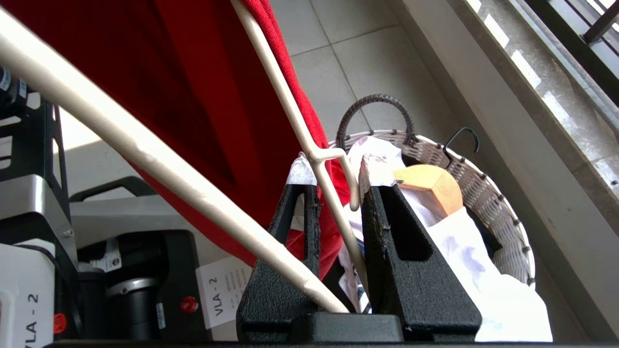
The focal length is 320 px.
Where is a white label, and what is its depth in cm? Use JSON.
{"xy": [224, 274], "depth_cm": 54.2}
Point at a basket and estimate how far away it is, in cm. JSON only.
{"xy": [486, 202], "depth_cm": 49.2}
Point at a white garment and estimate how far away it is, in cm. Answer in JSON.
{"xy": [510, 305], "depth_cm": 39.1}
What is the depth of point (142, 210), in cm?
61.0
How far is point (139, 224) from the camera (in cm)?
59.2
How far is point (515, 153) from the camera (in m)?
0.732
